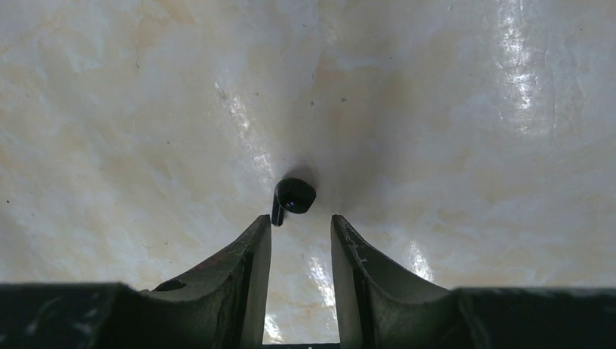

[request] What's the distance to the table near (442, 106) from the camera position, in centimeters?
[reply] 11.9 centimetres.
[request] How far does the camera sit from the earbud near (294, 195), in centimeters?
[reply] 14.4 centimetres.
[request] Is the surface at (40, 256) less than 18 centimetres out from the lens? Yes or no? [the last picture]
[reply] No.
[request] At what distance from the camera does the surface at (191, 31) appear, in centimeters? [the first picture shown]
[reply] 13.0 centimetres.
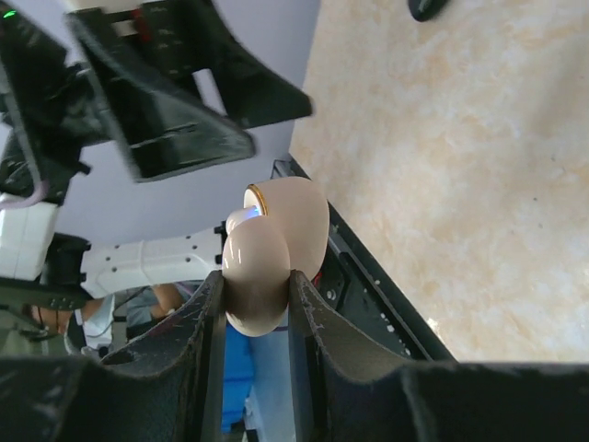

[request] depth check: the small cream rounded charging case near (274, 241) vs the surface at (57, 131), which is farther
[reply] The surface at (57, 131).
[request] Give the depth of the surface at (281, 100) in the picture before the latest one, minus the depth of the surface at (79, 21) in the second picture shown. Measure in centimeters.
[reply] -6.8 centimetres.
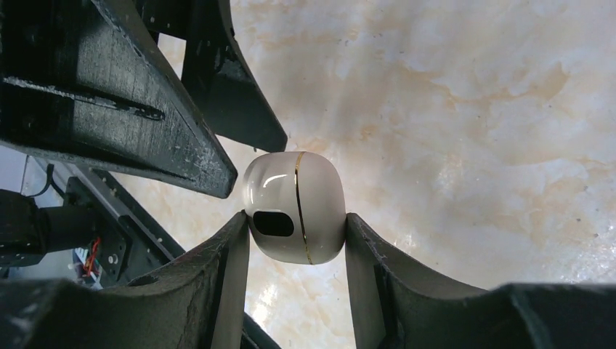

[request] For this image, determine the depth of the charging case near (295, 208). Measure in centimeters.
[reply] 12.4 centimetres.
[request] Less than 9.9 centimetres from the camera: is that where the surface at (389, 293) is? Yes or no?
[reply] Yes.
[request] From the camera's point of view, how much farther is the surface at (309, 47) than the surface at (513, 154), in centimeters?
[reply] 7.8 centimetres.
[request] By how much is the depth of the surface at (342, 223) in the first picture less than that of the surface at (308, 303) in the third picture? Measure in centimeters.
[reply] 14.1 centimetres.
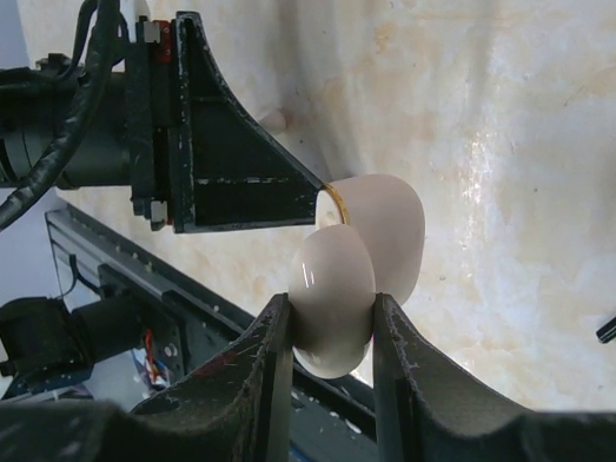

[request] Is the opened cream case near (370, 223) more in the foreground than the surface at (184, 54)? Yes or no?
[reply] Yes.
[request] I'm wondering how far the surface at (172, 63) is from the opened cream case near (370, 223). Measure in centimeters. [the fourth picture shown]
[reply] 14.5 centimetres.
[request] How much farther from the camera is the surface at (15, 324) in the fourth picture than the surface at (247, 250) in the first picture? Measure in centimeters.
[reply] 38.3 centimetres.
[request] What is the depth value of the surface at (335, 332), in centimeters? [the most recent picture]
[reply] 12.8 centimetres.
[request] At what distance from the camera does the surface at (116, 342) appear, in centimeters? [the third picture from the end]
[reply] 90.1 centimetres.
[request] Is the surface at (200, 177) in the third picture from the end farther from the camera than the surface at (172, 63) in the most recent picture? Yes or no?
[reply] Yes.
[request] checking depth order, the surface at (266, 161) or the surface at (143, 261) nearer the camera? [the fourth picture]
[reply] The surface at (266, 161).
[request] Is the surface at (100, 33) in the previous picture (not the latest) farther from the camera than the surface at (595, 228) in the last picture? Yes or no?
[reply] No.
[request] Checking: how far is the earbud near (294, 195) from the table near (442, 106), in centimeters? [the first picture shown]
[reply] 7.0 centimetres.
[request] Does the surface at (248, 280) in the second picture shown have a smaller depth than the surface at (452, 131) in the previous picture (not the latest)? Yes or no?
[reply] Yes.
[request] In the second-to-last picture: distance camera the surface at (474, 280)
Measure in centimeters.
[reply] 20.1 centimetres.
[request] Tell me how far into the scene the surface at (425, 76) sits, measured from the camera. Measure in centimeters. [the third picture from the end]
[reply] 40.4 centimetres.
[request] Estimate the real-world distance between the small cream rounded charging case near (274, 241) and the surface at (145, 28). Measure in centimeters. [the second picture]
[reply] 20.5 centimetres.
